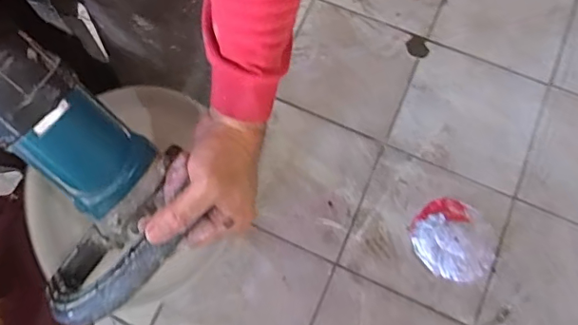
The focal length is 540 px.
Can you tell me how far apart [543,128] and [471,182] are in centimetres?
21.8

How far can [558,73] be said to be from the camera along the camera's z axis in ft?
4.395

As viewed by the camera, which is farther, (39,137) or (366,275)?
(366,275)

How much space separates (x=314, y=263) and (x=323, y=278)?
0.036 meters

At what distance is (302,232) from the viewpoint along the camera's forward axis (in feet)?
3.888

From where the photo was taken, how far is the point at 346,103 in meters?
1.289

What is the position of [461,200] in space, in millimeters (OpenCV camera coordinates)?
(366, 80, 1222)

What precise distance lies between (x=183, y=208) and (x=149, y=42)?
256mm

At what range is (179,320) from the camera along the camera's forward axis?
1.127m

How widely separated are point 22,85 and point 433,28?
112.4 centimetres

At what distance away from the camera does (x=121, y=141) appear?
467mm

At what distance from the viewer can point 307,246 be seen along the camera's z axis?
3.865 feet

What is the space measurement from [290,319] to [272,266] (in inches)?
4.37

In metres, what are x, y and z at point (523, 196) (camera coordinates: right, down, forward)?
(0.501, 0.069, 1.244)

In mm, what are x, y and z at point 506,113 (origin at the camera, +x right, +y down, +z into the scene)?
(482, -114, 1269)

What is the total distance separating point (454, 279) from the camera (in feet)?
3.847

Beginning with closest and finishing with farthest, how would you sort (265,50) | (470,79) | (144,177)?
(265,50)
(144,177)
(470,79)

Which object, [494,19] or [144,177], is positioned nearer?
[144,177]

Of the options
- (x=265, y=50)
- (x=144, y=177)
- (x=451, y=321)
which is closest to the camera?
(x=265, y=50)

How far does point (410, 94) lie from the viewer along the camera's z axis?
4.218ft

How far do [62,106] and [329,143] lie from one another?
870mm

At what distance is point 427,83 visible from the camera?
4.253 feet
